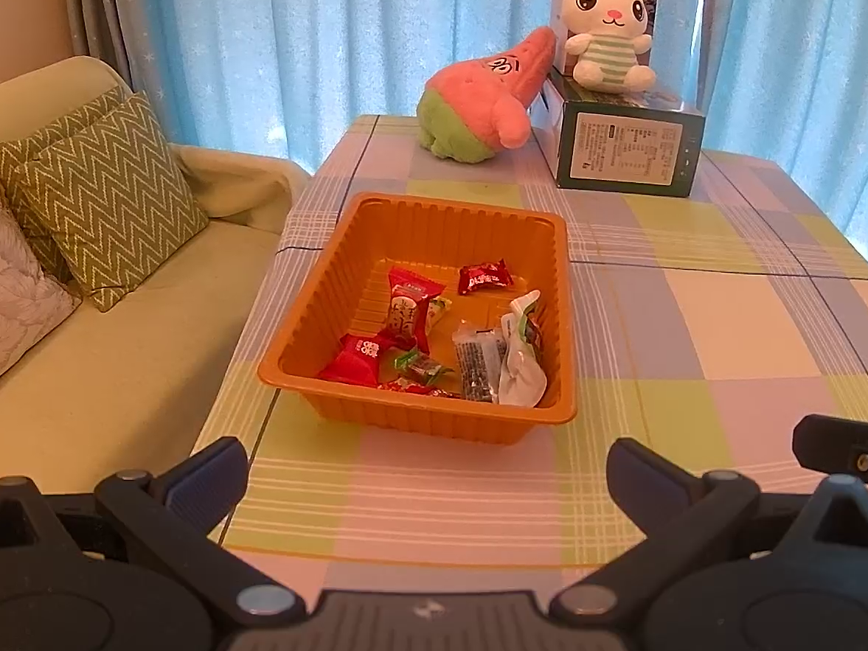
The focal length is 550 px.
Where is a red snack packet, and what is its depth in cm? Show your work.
Position in the image: (485, 273)
Edge pixels: (458, 281), (509, 272)
Size in the image = √((509 - 458)² + (281 - 272)²) = 52 px
Physical size ≈ 5.1 cm
Distance from the camera = focal length × physical size / size in the image = 550 × 5.1 / 52 = 53.9 cm
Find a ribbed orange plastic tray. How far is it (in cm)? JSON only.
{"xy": [432, 237], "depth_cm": 56.2}
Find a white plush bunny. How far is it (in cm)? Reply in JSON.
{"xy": [604, 14], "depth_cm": 61.6}
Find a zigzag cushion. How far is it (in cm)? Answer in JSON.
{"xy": [108, 190], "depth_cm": 100.5}
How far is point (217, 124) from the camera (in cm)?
134.5
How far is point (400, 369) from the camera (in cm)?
44.3
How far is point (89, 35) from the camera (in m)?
1.22
